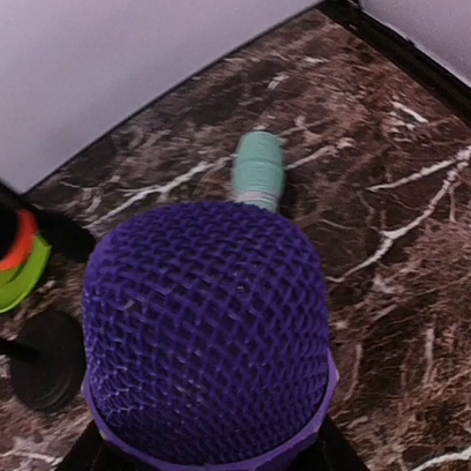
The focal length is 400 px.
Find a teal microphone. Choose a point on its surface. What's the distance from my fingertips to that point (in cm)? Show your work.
Where the fingertips would meet: pixel (211, 416), depth ≈ 9.4 cm
Teal microphone: pixel (258, 165), depth ≈ 32.0 cm
Ahead = object depth - fingertip depth = 32.0 - 9.4 = 22.6 cm
Right of the fingertips ≈ 3.9 cm
Down from the fingertips ≈ -9.3 cm
Distance = sqrt(ahead^2 + right^2 + down^2) = sqrt(22.6^2 + 3.9^2 + (-9.3)^2) = 24.7 cm
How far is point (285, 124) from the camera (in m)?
0.38
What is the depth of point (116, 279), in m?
0.06
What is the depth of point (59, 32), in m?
0.41
